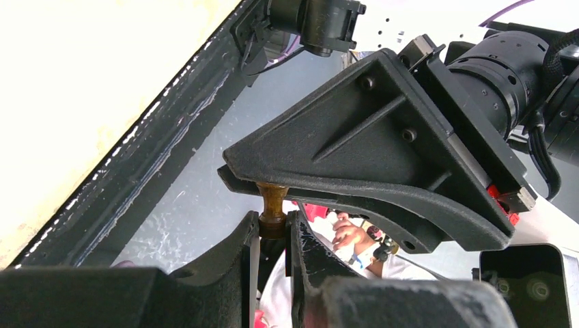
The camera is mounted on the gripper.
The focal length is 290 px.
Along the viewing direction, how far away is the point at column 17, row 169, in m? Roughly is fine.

0.26

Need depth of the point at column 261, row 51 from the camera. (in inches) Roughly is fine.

20

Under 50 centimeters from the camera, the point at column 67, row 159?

yes

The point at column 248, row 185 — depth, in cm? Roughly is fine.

13

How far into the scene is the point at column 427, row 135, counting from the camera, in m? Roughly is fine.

0.13

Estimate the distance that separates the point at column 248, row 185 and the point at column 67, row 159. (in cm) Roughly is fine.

27

